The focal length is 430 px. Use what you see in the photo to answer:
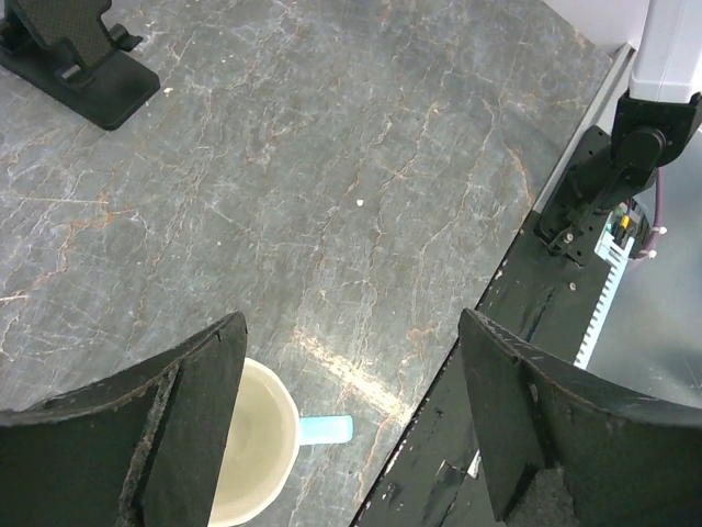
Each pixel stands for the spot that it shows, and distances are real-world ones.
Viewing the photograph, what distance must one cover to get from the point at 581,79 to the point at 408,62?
0.872 ft

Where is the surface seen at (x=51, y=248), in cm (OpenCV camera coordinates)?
(-23.0, -1.2, 31.9)

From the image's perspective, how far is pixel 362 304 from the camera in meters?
0.381

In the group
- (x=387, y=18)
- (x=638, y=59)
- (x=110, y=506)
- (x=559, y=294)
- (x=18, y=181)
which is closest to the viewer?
(x=110, y=506)

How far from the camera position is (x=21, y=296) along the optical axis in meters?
0.304

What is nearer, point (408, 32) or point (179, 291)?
point (179, 291)

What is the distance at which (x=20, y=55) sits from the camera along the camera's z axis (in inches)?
13.79

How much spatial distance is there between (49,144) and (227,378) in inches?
12.94

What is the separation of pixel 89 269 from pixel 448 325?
0.992 ft

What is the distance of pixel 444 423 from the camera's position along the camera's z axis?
0.368 m

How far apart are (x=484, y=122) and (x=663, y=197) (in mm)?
268

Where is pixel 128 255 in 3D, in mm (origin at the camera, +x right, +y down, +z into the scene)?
(-179, -8, 335)

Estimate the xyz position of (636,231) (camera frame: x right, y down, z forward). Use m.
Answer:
(0.340, -0.041, 0.519)

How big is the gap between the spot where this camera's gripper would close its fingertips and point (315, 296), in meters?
0.224

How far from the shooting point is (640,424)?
51 millimetres

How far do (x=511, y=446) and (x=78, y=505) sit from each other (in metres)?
0.083

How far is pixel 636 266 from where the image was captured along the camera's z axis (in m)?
0.499

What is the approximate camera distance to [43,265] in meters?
0.314

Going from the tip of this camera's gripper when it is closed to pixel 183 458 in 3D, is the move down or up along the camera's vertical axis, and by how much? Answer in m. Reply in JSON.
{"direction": "down", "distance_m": 0.025}

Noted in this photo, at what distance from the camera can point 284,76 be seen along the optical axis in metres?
0.434

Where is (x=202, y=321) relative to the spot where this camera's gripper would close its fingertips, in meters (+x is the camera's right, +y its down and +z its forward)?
(-0.120, 0.025, 0.187)

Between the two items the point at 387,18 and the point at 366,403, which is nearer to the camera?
the point at 366,403

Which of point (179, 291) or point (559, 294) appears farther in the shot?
point (559, 294)

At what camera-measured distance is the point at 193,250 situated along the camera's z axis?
35.1 cm

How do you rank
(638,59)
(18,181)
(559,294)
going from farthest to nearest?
(559,294)
(638,59)
(18,181)

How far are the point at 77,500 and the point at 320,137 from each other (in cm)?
39.4

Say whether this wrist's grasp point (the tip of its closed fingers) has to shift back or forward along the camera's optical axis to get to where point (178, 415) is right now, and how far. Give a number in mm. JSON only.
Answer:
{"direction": "back", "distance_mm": 55}
